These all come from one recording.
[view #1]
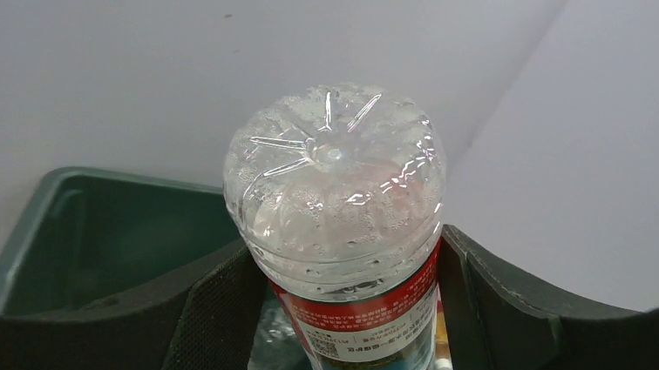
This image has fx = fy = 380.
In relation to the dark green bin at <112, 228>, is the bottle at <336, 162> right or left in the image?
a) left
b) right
b
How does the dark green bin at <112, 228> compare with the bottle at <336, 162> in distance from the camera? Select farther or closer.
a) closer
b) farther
b
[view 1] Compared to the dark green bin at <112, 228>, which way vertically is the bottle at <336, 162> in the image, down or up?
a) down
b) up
b
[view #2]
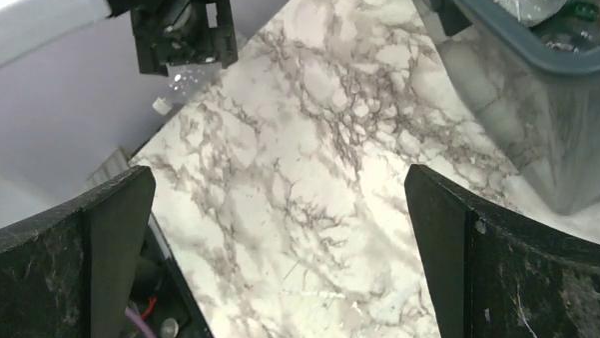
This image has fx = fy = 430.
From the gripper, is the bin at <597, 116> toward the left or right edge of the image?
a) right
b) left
a
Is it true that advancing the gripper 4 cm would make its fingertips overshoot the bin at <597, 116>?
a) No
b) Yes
a
